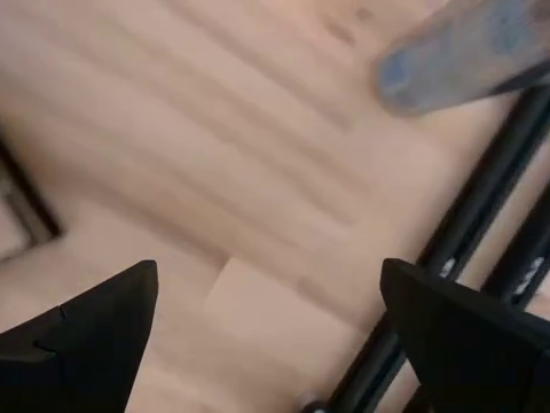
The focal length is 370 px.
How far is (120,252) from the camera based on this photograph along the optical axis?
9.48 inches

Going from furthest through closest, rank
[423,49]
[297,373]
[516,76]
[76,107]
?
[297,373] > [76,107] > [423,49] > [516,76]

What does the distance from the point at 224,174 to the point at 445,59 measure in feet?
0.467

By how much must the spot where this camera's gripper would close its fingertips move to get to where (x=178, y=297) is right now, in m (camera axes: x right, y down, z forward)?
(-0.066, 0.043, 0.140)

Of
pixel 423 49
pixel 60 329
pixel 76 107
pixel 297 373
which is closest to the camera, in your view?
pixel 60 329

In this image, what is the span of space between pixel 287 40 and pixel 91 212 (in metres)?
0.176

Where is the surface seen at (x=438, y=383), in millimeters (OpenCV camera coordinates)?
(36, 39, 86)

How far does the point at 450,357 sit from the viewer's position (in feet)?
0.266

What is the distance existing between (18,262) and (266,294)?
6.61 inches

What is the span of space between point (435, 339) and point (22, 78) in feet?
0.877

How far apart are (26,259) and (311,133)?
0.210 metres

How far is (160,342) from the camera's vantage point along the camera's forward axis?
0.815ft

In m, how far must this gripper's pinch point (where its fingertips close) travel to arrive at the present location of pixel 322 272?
0.163

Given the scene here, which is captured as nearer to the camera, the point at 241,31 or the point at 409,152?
the point at 241,31

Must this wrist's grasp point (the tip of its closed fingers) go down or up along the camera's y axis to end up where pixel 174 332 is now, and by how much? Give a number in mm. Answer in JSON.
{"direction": "down", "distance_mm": 68}

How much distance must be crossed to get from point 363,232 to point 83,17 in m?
0.238

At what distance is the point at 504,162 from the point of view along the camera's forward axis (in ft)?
0.880

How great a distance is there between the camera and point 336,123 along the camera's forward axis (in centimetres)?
26.4

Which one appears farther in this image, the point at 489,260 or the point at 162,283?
the point at 489,260

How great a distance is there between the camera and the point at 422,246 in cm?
27.9

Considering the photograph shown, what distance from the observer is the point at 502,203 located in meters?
0.270

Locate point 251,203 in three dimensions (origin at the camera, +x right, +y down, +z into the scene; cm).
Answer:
(-1.7, -0.2, 25.5)

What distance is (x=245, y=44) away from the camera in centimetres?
25.0

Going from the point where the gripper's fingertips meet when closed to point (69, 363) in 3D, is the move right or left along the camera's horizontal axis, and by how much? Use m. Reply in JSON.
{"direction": "left", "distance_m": 0.034}

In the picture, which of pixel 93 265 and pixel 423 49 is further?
pixel 93 265

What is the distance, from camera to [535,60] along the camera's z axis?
158mm

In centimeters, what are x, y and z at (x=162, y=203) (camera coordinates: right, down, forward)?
(-7.6, -0.2, 24.4)
